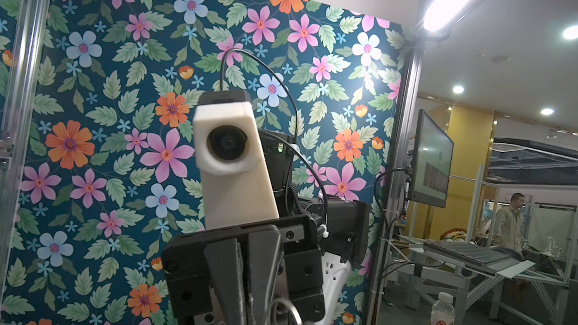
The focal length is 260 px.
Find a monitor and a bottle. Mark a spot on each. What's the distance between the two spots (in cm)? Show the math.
Monitor: pixel (434, 145), depth ~ 69.8 cm
Bottle: pixel (441, 316), depth ~ 80.3 cm
Difference in the image plane ~ 48.4 cm
Depth difference = 80.3 - 69.8 = 10.5 cm
Total distance = sqrt(difference in the image plane**2 + depth difference**2) = sqrt(48.4**2 + 10.5**2) = 49.5 cm
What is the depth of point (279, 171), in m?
0.262
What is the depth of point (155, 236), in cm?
72.7
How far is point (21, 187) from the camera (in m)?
0.687
